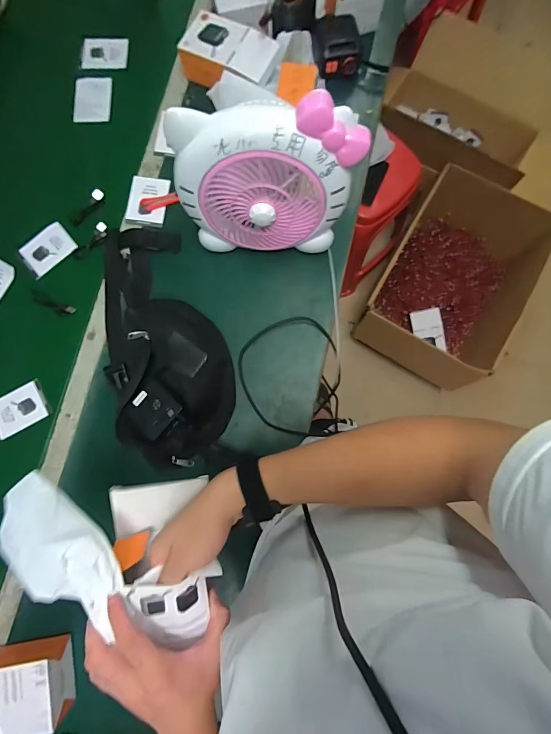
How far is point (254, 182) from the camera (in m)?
0.487
